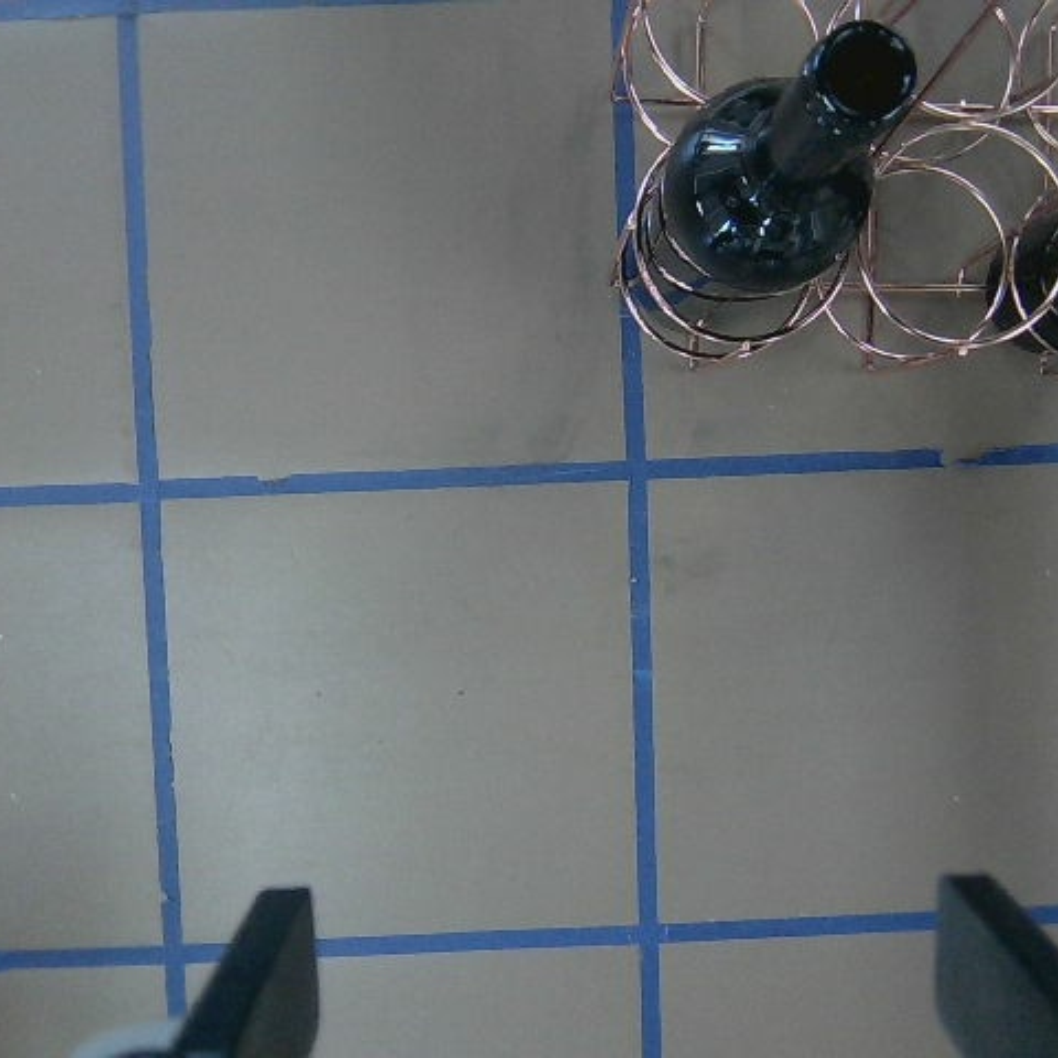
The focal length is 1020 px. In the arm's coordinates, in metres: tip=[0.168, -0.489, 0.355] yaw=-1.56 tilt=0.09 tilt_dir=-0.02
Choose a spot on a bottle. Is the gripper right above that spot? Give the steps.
Bottle: at (765, 186)
Where the gripper would land: (567, 643)
Offset right in the picture ~ 0.060 m
Offset up in the picture ~ 0.165 m
Picture right, in the arm's axes = (cos(yaw), sin(yaw)) = (cos(-1.56), sin(-1.56)) = (0.011, -1.000)
Picture up, in the arm's axes = (-sin(yaw), cos(yaw)) = (1.000, 0.011)
Move = offset right * picture right + offset up * picture up = 0.060 * (0.011, -1.000) + 0.165 * (1.000, 0.011) = (0.166, -0.058) m
Target = tip + move = (0.168, -0.489) + (0.166, -0.058) = (0.334, -0.547) m
Distance to move = sqrt(0.166**2 + (-0.058)**2) = 0.176 m
Lined up (within 0.02 m)? 0.176 >= 0.02, so no
